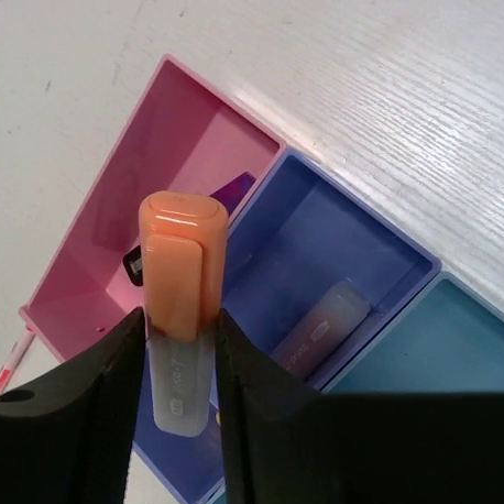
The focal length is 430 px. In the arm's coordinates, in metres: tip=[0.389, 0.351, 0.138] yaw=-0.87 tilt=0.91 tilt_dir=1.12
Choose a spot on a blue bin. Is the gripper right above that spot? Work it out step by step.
Blue bin: pixel (451, 341)
Going straight down, the gripper lands at: (180, 318)
Offset right in the image ~ 0.089 m
Offset up in the image ~ -0.024 m
Image right, in the arm's axes = (cos(yaw), sin(yaw)) = (cos(-0.87), sin(-0.87)) = (0.645, -0.764)
Image up, in the arm's axes = (-sin(yaw), cos(yaw)) = (0.764, 0.645)
Move = offset right * image right + offset up * image up = 0.089 * (0.645, -0.764) + (-0.024) * (0.764, 0.645) = (0.039, -0.083) m
Target = tip + move = (0.389, 0.351) + (0.039, -0.083) = (0.428, 0.268) m
Distance to move = sqrt(0.039**2 + (-0.083)**2) = 0.092 m
Lined up (within 0.02 m)? 0.092 >= 0.02, so no
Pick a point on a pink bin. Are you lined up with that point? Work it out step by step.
Pink bin: pixel (187, 140)
Going straight down, the gripper lands at: (180, 318)
Offset right in the image ~ -0.054 m
Offset up in the image ~ 0.085 m
Image right, in the arm's axes = (cos(yaw), sin(yaw)) = (cos(-0.87), sin(-0.87)) = (0.645, -0.764)
Image up, in the arm's axes = (-sin(yaw), cos(yaw)) = (0.764, 0.645)
Move = offset right * image right + offset up * image up = -0.054 * (0.645, -0.764) + 0.085 * (0.764, 0.645) = (0.030, 0.096) m
Target = tip + move = (0.389, 0.351) + (0.030, 0.096) = (0.419, 0.447) m
Distance to move = sqrt(0.030**2 + 0.096**2) = 0.101 m
Lined up (within 0.02 m)? 0.101 >= 0.02, so no
